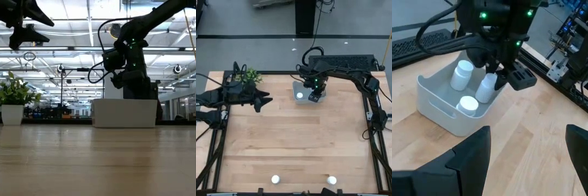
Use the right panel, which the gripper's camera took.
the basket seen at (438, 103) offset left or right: left: 13.9 centimeters
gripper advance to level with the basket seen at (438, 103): 19.5 centimeters
